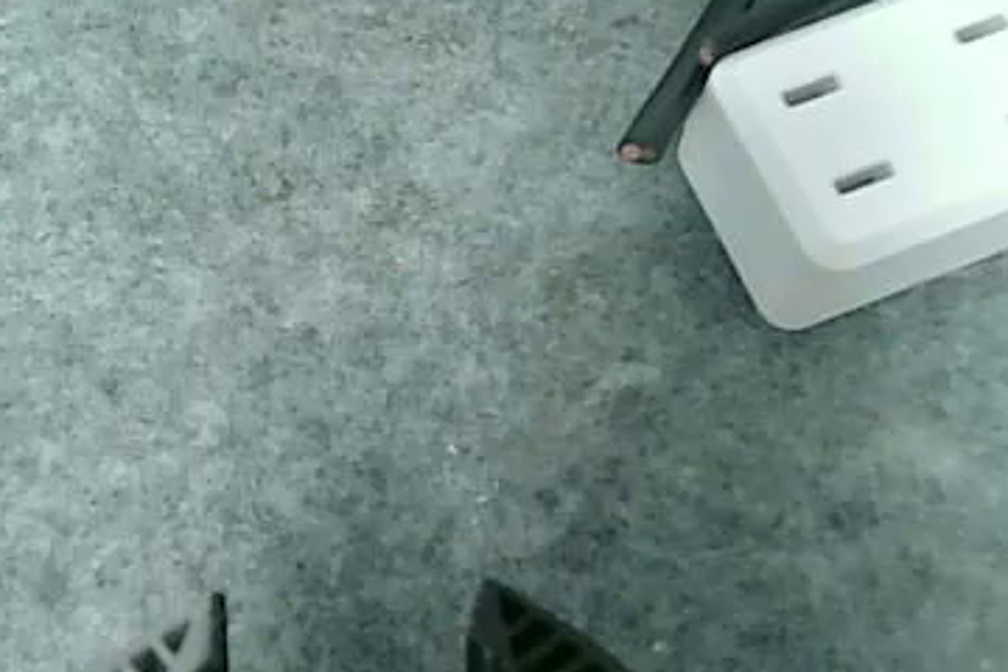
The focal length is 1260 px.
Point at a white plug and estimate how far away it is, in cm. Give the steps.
Position in the image: (883, 147)
Endpoints: (888, 2), (987, 255)
Apparent size = sqrt((987 - 888)^2 + (255 - 2)^2) = 272 px
True size ≈ 3.1 cm
Distance from the camera = focal length * true size / apparent size = 1260 * 3.1 / 272 = 14.4 cm
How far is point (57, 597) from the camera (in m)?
0.161
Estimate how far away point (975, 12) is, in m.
0.146
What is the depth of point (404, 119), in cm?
17.4
